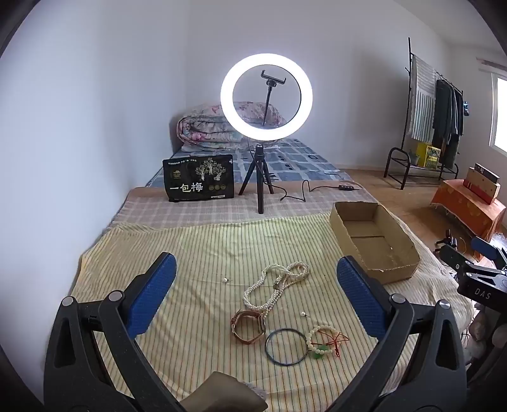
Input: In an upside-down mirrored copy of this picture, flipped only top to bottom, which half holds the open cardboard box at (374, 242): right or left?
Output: right
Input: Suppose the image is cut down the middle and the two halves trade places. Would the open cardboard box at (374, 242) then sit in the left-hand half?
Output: yes
